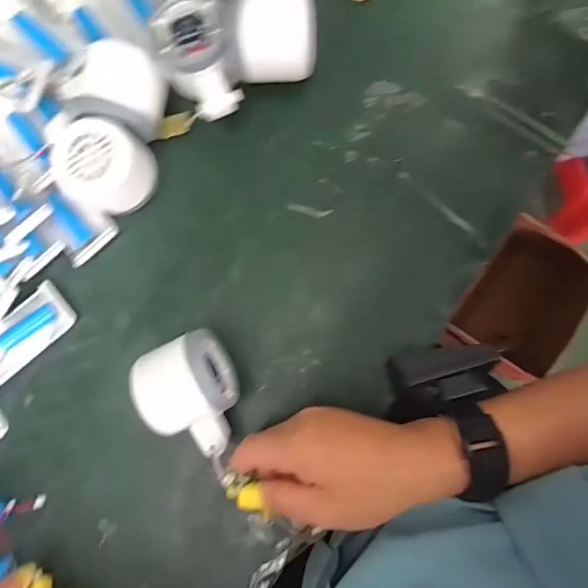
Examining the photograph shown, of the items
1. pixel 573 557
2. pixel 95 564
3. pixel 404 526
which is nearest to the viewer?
pixel 573 557

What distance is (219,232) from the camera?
363 millimetres

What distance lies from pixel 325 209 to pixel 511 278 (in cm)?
71.0

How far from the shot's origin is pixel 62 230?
366 millimetres

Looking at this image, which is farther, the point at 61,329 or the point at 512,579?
the point at 61,329

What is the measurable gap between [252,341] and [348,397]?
0.273 ft

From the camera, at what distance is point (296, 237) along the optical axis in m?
0.357

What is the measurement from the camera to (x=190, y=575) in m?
0.353

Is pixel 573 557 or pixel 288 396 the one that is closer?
pixel 573 557

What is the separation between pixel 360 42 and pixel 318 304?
20.6 cm

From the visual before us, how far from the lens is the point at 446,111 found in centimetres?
35.1

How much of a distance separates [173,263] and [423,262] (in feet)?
0.622

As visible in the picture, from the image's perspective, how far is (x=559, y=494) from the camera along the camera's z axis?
0.261m

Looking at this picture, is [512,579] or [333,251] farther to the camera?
[333,251]

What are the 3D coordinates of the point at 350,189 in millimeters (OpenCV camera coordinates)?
(43, -79, 354)

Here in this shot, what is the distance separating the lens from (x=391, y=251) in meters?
0.344

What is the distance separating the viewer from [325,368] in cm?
34.7

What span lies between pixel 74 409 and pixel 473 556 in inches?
11.69

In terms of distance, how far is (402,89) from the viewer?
357mm

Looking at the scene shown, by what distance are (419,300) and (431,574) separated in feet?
0.566

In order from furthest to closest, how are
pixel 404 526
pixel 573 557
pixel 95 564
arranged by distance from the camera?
pixel 95 564
pixel 404 526
pixel 573 557

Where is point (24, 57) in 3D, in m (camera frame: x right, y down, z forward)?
(-0.221, -0.193, 0.383)

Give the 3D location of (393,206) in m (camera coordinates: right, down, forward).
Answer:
(0.074, -0.065, 0.348)
